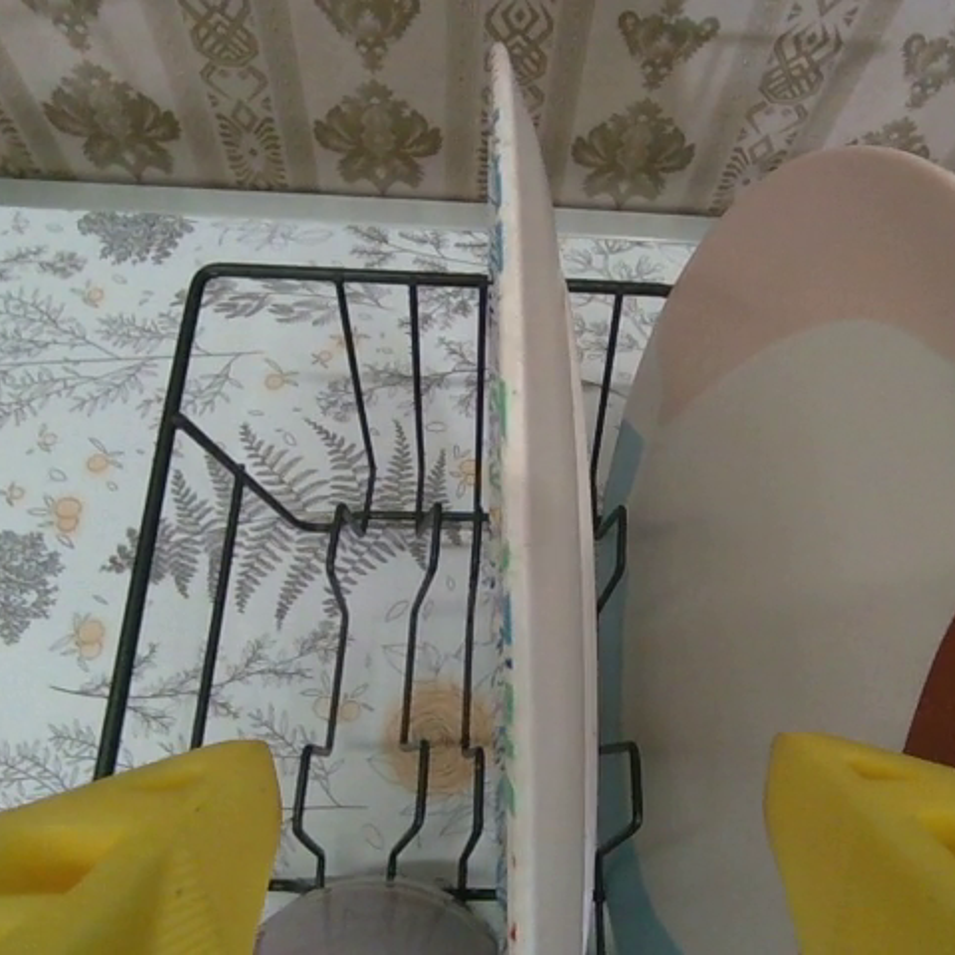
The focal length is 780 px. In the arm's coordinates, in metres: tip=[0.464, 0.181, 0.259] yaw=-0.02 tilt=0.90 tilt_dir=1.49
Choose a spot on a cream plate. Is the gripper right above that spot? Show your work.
Cream plate: at (806, 597)
Spot straight below the gripper: (477, 835)
Offset right in the image ≈ 0.070 m
Offset up in the image ≈ 0.042 m
Image right, in the arm's axes = (cos(yaw), sin(yaw)) = (cos(-0.02), sin(-0.02)) = (1.000, -0.020)
Image up, in the arm's axes = (-sin(yaw), cos(yaw)) = (0.020, 1.000)
Move = offset right * image right + offset up * image up = 0.070 * (1.000, -0.020) + 0.042 * (0.020, 1.000) = (0.071, 0.041) m
Goal = tip + move = (0.464, 0.181) + (0.071, 0.041) = (0.535, 0.222) m
Length of the move = sqrt(0.071^2 + 0.041^2) = 0.082 m
Lined up (within 0.02 m)? 0.082 >= 0.02, so no
